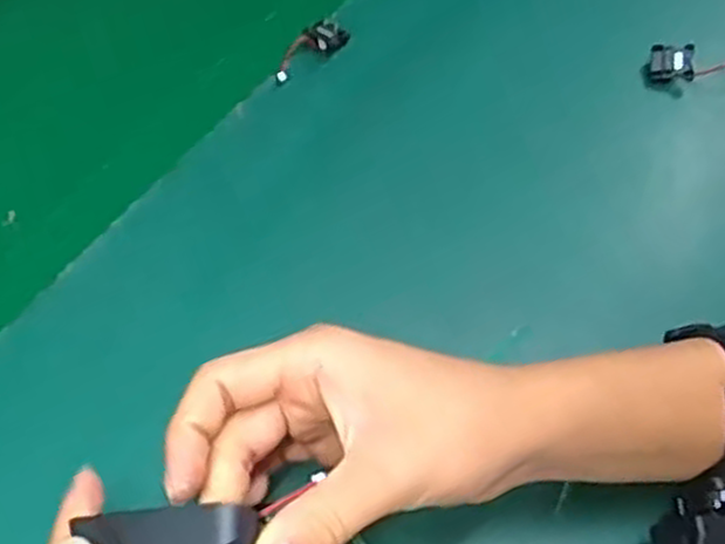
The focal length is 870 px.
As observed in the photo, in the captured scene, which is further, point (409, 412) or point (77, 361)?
point (77, 361)

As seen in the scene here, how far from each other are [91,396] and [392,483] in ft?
0.68

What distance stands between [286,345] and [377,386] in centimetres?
3.6

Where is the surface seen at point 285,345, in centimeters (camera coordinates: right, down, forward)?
(-2.8, 2.6, 31.0)

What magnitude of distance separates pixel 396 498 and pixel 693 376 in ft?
0.41

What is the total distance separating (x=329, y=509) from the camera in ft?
0.93

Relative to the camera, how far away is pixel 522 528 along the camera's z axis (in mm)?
380

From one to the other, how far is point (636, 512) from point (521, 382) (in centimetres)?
10.0

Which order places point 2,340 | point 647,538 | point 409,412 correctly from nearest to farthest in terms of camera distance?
point 409,412
point 647,538
point 2,340

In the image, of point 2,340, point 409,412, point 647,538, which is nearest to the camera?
point 409,412

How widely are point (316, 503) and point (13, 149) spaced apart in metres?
0.68

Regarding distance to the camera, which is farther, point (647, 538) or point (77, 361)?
point (77, 361)

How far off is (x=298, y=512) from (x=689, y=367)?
0.16 metres

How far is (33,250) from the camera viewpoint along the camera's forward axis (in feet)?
2.94

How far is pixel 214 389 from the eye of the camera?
30.6 cm

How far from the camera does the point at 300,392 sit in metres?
0.31

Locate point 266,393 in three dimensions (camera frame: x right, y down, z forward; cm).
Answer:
(-3.4, 4.3, 30.7)

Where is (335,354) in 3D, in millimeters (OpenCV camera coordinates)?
(-10, 29, 306)

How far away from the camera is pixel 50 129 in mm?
852

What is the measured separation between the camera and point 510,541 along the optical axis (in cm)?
37.8

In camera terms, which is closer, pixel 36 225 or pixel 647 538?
pixel 647 538

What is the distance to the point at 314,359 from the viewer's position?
0.30m

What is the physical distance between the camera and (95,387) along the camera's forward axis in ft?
1.43
